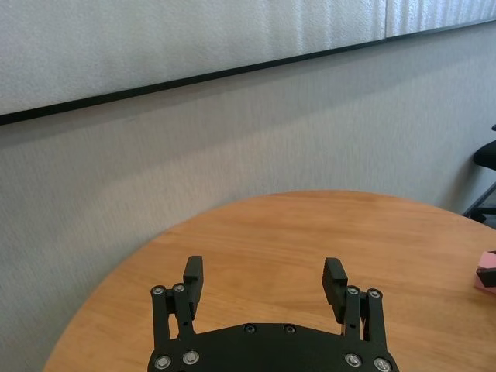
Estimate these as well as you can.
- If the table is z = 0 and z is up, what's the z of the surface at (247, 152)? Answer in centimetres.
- Approx. 8.4 centimeters
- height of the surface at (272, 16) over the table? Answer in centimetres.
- Approx. 32.2 centimeters
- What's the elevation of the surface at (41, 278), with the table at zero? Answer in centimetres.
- Approx. 1.6 centimeters
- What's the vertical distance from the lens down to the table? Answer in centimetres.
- Approx. 28.0 centimeters
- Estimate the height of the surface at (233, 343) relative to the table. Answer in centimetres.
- Approx. 18.7 centimeters
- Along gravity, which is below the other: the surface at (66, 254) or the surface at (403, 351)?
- The surface at (403, 351)
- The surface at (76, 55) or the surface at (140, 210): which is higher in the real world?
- The surface at (76, 55)
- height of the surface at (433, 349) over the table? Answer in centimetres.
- Approx. 0.0 centimeters
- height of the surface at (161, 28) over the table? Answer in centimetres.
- Approx. 32.2 centimeters
